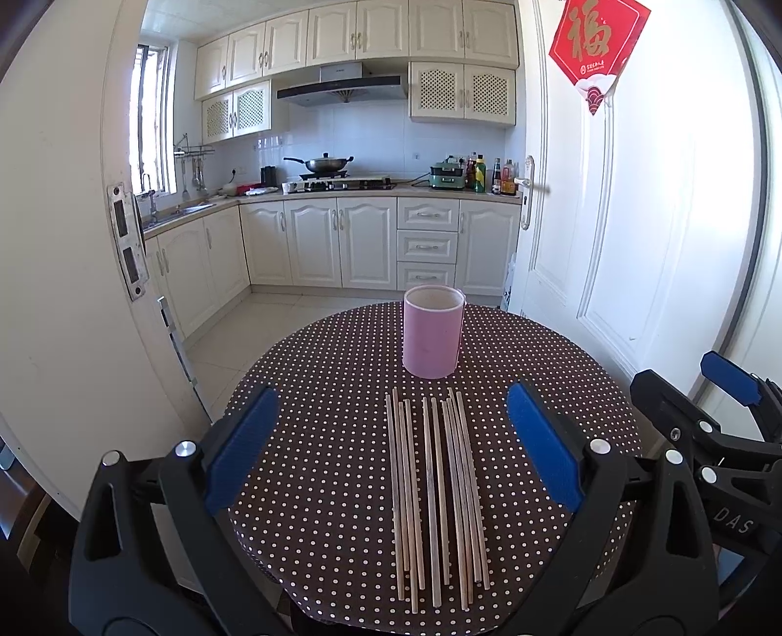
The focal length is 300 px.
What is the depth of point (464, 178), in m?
1.797
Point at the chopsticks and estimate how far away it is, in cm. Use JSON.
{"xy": [435, 494], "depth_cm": 23.8}
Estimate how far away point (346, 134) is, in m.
1.997
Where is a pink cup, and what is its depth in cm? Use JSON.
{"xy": [434, 331], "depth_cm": 35.3}
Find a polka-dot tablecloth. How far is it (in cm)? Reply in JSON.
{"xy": [318, 489], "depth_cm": 24.0}
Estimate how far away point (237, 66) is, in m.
1.478
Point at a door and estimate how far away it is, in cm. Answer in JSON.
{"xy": [636, 220], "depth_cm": 39.8}
